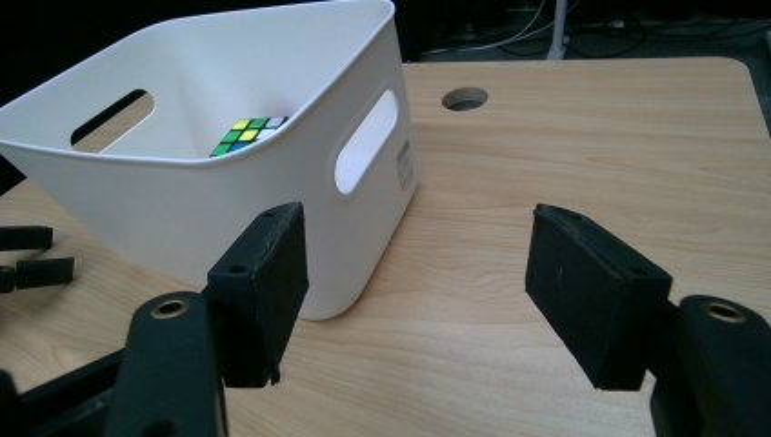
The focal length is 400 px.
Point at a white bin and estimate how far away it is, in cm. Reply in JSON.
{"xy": [299, 60], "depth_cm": 32.7}
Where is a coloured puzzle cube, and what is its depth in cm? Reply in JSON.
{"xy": [253, 130], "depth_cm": 35.0}
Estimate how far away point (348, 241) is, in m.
0.234
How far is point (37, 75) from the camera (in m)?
0.780
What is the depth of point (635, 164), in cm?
30.9
